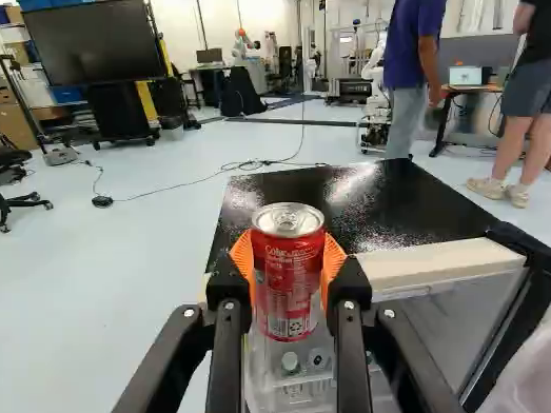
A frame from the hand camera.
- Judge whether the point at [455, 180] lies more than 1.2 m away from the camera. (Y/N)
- Y
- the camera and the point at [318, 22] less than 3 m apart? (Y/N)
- N
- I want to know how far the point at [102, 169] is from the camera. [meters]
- 3.298 m
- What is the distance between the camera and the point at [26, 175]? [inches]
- 131.6 in
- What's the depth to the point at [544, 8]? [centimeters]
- 127.6 cm
